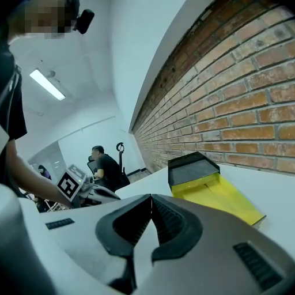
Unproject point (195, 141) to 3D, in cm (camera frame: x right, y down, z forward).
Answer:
(30.9, -4.0, 51.4)

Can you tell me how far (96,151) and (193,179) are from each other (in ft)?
5.154

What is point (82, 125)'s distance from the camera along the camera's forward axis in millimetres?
2439

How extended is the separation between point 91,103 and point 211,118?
331.6cm

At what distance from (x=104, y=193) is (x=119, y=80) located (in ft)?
5.567

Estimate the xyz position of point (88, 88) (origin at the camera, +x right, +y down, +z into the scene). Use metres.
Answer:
(-1.832, -1.810, 2.130)

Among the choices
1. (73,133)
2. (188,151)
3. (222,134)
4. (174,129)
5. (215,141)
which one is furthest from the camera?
(73,133)

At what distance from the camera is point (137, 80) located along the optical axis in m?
0.656

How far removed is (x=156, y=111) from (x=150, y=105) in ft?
0.487

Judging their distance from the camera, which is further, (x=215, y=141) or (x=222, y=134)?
(x=215, y=141)

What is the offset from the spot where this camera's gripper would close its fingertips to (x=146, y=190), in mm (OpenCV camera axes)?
(-9, 178, 333)

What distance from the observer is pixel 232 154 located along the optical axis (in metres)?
0.297

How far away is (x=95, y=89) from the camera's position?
91.13 inches

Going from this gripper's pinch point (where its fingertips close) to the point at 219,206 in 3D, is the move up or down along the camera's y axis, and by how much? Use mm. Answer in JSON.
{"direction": "down", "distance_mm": 119}

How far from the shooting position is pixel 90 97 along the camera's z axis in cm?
245.2

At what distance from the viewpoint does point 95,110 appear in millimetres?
2524

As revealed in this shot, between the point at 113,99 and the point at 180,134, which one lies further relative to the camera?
the point at 113,99

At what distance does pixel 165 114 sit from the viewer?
2.384 ft

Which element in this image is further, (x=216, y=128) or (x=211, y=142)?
(x=211, y=142)

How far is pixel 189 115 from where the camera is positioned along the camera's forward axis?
485 millimetres

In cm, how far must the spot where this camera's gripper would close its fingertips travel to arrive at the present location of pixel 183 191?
27.1

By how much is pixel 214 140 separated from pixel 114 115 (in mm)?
2850

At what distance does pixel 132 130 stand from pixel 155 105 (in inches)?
74.58

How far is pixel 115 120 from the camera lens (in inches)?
105.16

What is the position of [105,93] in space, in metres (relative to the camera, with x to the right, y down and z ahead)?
(-1.445, -1.815, 2.553)

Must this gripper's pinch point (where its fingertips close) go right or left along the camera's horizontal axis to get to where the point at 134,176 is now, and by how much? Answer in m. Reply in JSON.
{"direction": "left", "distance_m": 0.414}

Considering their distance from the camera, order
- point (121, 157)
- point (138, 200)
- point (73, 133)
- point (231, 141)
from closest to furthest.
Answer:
point (138, 200) → point (231, 141) → point (121, 157) → point (73, 133)
